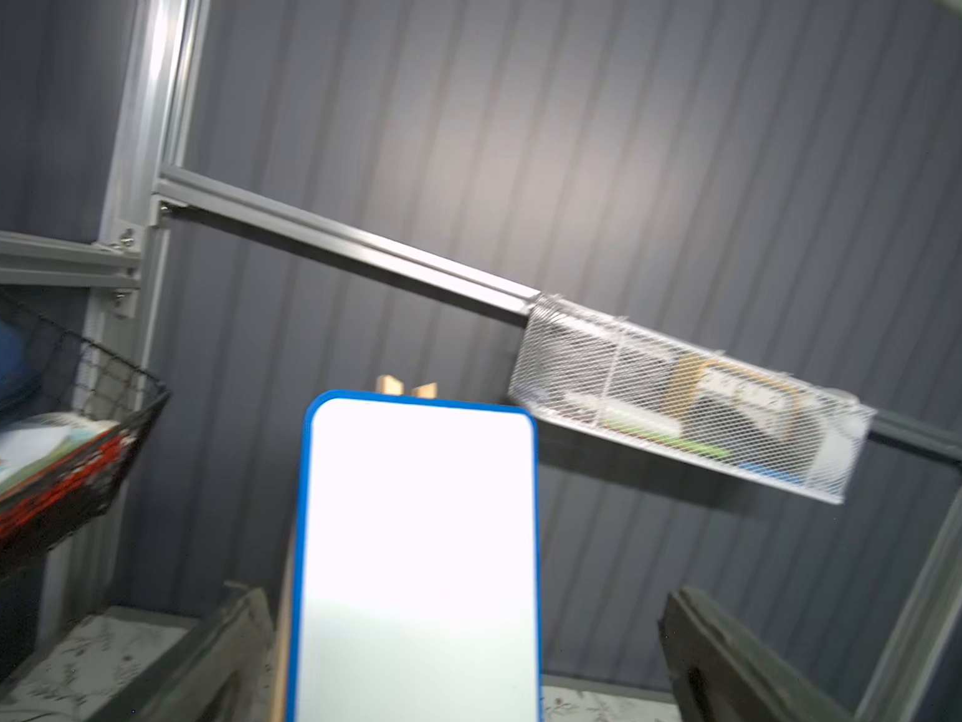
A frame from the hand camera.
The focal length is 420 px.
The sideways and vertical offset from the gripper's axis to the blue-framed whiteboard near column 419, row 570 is 2.8 centimeters to the left and 15.9 centimeters down.
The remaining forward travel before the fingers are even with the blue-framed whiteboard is 14.1 centimeters.
